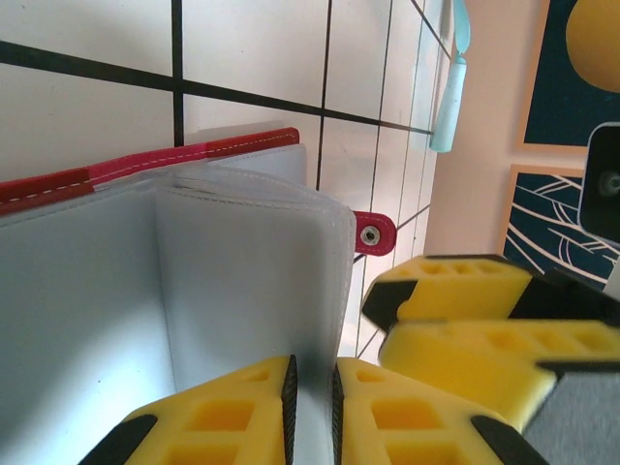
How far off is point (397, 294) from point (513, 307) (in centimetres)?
4.9

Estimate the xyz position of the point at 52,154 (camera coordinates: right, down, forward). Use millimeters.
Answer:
(-56, -18, 83)

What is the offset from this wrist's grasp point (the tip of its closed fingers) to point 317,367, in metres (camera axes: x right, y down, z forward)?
(0.001, -0.001, 0.003)

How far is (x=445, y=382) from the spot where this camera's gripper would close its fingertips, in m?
0.035

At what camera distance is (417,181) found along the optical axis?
0.445 m

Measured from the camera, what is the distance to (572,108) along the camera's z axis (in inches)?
20.43

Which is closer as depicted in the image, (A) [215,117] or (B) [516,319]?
(A) [215,117]

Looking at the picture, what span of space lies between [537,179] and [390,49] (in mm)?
387

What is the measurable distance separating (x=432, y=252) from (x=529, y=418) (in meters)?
0.563

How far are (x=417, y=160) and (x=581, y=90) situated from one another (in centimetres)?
28.5

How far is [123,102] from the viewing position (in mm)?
96

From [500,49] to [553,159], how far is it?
6.79 inches

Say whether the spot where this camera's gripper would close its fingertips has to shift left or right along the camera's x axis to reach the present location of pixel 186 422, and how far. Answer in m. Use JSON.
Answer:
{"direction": "left", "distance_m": 0.021}

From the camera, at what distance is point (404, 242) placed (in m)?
0.442

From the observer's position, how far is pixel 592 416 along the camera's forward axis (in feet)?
0.298

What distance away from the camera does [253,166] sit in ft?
0.484

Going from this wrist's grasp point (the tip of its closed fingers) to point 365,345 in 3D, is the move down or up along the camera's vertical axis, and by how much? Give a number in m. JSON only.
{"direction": "down", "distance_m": 0.068}

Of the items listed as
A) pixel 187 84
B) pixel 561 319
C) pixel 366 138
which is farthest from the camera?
pixel 366 138

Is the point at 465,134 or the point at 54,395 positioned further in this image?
the point at 465,134

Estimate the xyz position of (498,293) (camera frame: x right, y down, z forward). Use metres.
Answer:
(0.073, 0.022, 0.146)

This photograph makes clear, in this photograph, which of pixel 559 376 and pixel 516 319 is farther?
pixel 516 319

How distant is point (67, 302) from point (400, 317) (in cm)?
10.6

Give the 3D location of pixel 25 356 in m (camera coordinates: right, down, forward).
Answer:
(-0.059, 0.025, 0.080)

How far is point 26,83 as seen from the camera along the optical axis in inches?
3.00

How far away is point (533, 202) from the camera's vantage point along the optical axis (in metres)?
0.559

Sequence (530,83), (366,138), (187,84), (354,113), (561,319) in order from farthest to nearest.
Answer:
(530,83), (366,138), (354,113), (561,319), (187,84)

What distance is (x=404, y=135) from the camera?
358 mm
